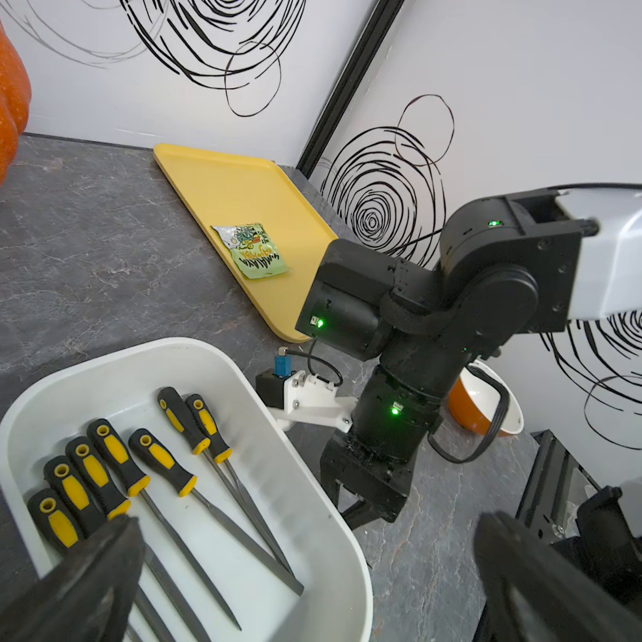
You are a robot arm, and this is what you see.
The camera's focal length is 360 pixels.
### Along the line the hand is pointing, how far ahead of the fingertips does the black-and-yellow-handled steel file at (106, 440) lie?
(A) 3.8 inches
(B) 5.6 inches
(B) 5.6 inches

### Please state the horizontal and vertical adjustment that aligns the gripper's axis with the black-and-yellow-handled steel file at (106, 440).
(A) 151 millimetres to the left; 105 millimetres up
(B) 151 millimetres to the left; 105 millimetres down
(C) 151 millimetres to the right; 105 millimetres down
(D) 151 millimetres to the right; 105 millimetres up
(B) 151 millimetres to the left; 105 millimetres down

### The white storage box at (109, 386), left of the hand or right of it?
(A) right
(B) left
(B) left

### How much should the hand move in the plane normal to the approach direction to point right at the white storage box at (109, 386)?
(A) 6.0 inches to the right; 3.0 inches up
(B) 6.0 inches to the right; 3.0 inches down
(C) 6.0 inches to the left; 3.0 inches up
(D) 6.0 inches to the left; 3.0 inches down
(D) 6.0 inches to the left; 3.0 inches down

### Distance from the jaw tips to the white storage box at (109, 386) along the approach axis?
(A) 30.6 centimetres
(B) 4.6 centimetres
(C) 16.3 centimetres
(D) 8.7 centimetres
(C) 16.3 centimetres

